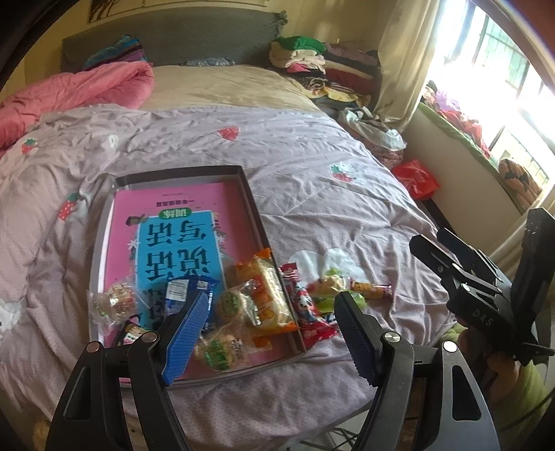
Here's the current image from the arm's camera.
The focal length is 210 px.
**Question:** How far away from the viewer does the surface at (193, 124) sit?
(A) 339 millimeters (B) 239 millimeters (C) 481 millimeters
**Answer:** (C) 481 millimeters

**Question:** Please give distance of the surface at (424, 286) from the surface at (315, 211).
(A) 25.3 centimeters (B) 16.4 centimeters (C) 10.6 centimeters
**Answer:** (A) 25.3 centimeters

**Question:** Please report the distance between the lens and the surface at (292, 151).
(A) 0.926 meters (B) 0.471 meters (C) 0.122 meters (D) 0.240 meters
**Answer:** (B) 0.471 meters

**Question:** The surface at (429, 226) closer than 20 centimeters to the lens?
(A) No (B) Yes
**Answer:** (A) No

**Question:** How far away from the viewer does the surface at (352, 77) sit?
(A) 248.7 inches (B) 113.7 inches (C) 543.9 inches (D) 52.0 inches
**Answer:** (D) 52.0 inches

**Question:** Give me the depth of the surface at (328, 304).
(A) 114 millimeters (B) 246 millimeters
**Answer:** (B) 246 millimeters

